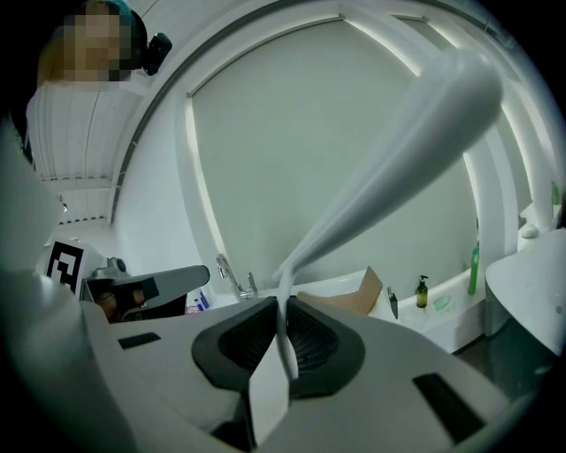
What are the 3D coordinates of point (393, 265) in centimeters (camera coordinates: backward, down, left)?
(-52.4, 18.5, -53.1)

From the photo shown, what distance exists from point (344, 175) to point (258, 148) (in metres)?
0.478

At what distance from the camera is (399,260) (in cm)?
51.3

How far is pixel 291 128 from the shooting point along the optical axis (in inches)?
23.65

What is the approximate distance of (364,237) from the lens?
560mm

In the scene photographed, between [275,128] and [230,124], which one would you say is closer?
[275,128]

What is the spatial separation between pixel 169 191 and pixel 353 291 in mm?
1140

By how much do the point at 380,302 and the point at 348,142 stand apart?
651mm

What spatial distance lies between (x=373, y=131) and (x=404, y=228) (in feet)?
1.567

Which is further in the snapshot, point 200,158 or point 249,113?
point 200,158

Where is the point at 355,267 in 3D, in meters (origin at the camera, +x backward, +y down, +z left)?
(-0.588, 0.195, -0.345)

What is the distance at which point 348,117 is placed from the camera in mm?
502

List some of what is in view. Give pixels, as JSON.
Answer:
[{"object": "squeegee", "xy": [397, 150]}]

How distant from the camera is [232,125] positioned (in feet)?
2.317

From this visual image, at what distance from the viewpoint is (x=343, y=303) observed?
36.6 centimetres

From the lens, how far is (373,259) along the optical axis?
0.556 m

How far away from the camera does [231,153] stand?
730 millimetres

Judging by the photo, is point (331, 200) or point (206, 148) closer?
point (331, 200)
